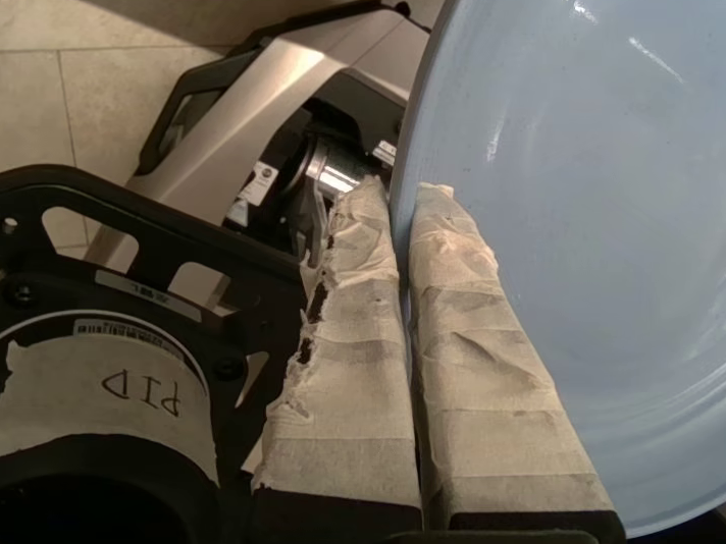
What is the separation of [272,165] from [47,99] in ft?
1.27

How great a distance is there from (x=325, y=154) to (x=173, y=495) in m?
0.78

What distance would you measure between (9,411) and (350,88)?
747 millimetres

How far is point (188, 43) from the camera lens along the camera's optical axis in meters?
1.01

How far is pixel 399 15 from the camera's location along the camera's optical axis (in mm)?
827

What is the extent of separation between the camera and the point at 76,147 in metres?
1.04

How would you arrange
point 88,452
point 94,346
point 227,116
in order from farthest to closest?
point 227,116, point 94,346, point 88,452

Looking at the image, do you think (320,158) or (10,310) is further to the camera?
(320,158)

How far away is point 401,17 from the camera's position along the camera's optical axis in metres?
0.83

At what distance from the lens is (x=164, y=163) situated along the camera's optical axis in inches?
33.33

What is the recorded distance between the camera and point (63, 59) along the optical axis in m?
0.97

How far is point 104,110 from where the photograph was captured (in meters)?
1.02

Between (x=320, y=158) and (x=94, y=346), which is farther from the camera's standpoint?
(x=320, y=158)

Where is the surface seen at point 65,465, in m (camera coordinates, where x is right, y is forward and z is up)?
(-0.077, 0.171, -0.050)

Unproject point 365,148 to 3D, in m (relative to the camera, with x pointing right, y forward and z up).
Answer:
(0.003, 0.935, 0.177)

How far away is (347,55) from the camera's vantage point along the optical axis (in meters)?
0.83

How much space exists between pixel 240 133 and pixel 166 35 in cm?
28.6

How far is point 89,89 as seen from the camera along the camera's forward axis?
1.00 m

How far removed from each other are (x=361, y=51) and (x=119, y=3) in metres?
0.40

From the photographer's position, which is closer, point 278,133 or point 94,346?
point 94,346

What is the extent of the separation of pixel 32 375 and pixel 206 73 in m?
0.70

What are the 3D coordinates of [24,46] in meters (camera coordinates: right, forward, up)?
(-0.506, 0.954, 0.338)

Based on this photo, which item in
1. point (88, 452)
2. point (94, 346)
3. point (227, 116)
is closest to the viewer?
point (88, 452)
